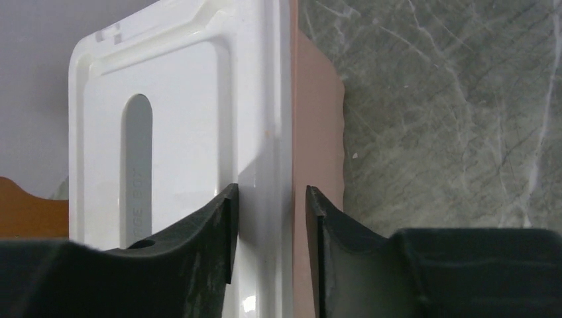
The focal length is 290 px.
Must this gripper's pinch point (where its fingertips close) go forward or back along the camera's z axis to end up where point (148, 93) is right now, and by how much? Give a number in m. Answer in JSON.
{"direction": "forward", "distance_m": 0.025}

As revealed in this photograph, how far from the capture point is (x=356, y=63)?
0.275 metres

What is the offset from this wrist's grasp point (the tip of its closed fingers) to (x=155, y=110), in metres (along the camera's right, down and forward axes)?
(-0.072, -0.047, 0.022)

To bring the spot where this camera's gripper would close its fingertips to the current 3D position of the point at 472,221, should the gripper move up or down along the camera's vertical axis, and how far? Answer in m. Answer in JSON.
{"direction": "down", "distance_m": 0.031}

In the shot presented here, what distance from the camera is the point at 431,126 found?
238mm

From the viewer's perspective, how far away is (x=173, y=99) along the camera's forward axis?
16.3 centimetres

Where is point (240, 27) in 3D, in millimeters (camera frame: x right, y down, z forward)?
(-22, -64, 140)

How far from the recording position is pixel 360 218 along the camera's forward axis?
267mm

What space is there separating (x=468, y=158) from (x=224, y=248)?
205 millimetres

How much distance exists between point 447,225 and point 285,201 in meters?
0.167

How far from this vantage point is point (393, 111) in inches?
10.03

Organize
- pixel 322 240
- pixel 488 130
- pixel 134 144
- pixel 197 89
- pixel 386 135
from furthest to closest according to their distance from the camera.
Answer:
pixel 386 135 → pixel 488 130 → pixel 134 144 → pixel 197 89 → pixel 322 240

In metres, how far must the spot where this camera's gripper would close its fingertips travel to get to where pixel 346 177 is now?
0.142

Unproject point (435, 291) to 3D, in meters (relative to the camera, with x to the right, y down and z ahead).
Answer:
(0.016, 0.015, 0.031)

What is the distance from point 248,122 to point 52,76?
1.333 feet

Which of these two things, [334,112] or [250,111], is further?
[334,112]

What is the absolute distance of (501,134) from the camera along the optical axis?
0.696 ft

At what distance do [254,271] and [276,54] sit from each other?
0.099m

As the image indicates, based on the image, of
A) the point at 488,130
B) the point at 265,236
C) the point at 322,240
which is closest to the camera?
the point at 322,240

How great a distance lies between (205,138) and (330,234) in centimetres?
9.2

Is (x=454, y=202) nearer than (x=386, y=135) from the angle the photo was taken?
Yes

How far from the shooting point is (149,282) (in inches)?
2.04

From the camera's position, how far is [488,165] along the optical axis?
215mm

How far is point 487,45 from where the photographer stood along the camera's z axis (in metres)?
0.219

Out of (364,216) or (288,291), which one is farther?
(364,216)

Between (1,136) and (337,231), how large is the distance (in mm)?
599

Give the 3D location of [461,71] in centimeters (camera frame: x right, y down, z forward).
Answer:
(14.0, -6.9, 22.7)
